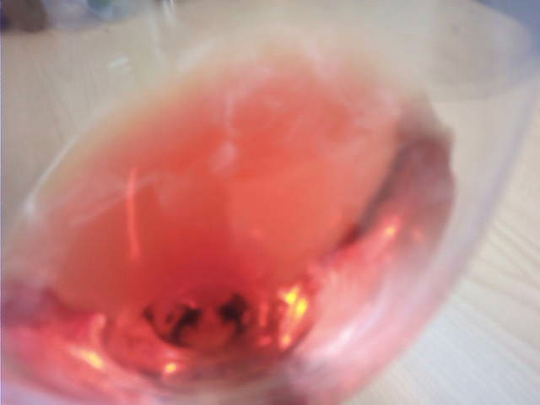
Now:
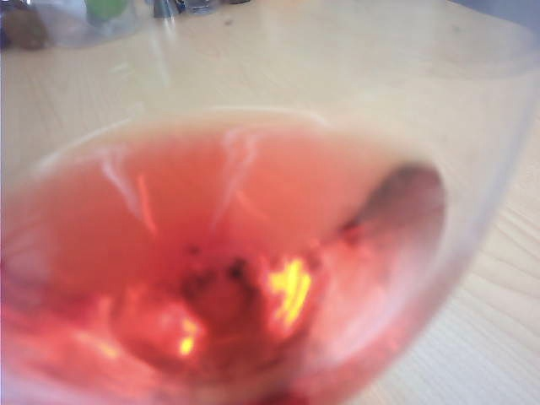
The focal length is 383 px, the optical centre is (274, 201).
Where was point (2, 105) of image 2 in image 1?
[8, 93]
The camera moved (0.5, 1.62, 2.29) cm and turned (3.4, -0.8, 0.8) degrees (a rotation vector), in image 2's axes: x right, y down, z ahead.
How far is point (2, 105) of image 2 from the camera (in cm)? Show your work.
Same point in image 1: (8, 93)
Lens distortion: small
With the camera's turn undone = (8, 93) rotated by (-3.4, 0.8, -0.8) degrees = (18, 122)
Parallax in y = 122 - 105 = 17 px
Pixels from centre = 122 - 201 = -79 px
Depth = (focal length * move down - pixels from centre * move ahead) / parallax = (383 * 1.62 - (-79) * 2.29) / 17 = (620.46 - (-180.91)) / 17 = 801.37 / 17 = 47.1 cm
